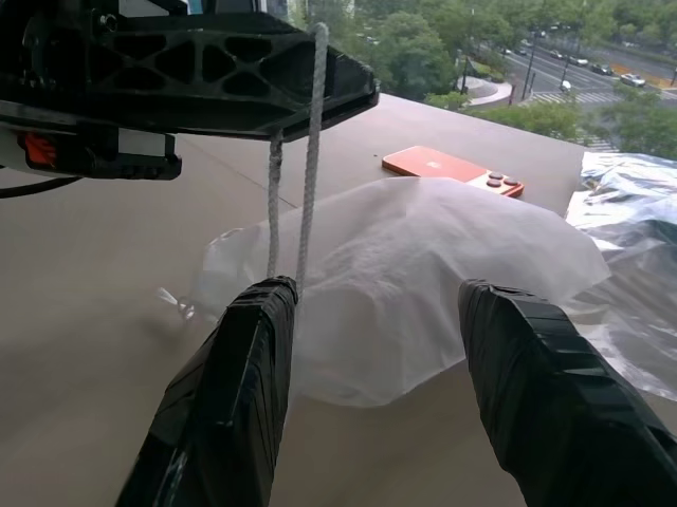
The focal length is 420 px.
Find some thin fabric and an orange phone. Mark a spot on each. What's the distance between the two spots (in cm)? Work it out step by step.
Thin fabric: pixel (626, 206), depth ~ 32.0 cm
Orange phone: pixel (419, 161), depth ~ 48.3 cm
Gap across the image ~ 14.5 cm
Depth gap = 48.3 - 32.0 = 16.3 cm
Total distance = sqrt(gap across the image**2 + depth gap**2) = sqrt(14.5**2 + 16.3**2) = 21.8 cm
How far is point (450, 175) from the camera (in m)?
0.445
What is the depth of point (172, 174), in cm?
15.4
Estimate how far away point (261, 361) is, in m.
0.064
